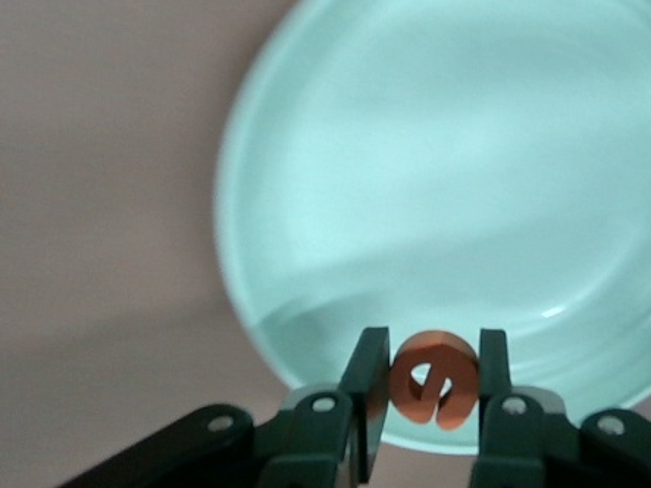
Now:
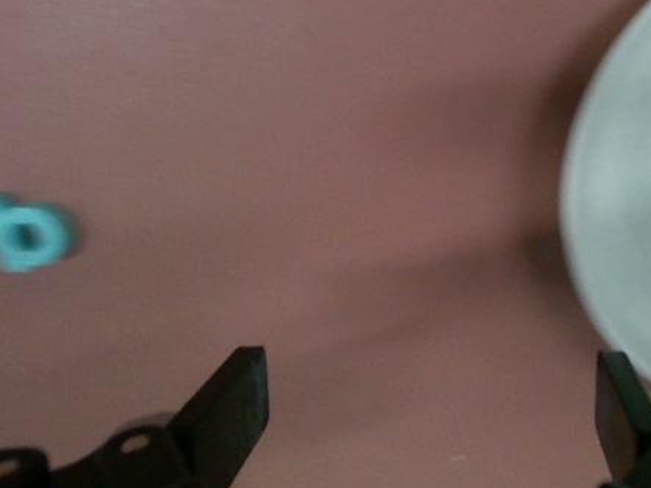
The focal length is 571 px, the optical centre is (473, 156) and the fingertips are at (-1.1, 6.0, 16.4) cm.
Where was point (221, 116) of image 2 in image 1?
out of view
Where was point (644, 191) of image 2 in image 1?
[358, 211]
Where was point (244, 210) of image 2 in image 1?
out of view
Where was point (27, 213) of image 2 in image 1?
out of view
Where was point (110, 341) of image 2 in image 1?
out of view
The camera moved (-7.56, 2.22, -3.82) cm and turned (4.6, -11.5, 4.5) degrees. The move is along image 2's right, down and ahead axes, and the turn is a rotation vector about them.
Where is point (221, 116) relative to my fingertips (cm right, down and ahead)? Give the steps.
Same point in image 1: out of view, so can't triangulate
Depth ≈ 22.0 cm
Right of the camera = (x − centre x) × depth ÷ focal length = (221 − 473) × 22.0 ÷ 571 = -9.7 cm
Down from the camera = (y − centre y) × depth ÷ focal length = (116 − 156) × 22.0 ÷ 571 = -1.5 cm
Offset = (right, down, depth) − fingertips = (-9.7, -1.5, 22.0) − (-1.1, 6.0, 16.4) = (-8.6, -7.5, 5.6) cm
Between the fingers? no
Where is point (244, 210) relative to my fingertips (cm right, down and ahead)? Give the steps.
Same point in image 1: out of view, so can't triangulate
Depth ≈ 22.9 cm
Right of the camera = (x − centre x) × depth ÷ focal length = (244 − 473) × 22.9 ÷ 571 = -9.2 cm
Down from the camera = (y − centre y) × depth ÷ focal length = (210 − 156) × 22.9 ÷ 571 = 2.2 cm
Offset = (right, down, depth) − fingertips = (-9.2, 2.2, 22.9) − (-1.1, 6.0, 16.4) = (-8.1, -3.8, 6.5) cm
Between the fingers? no
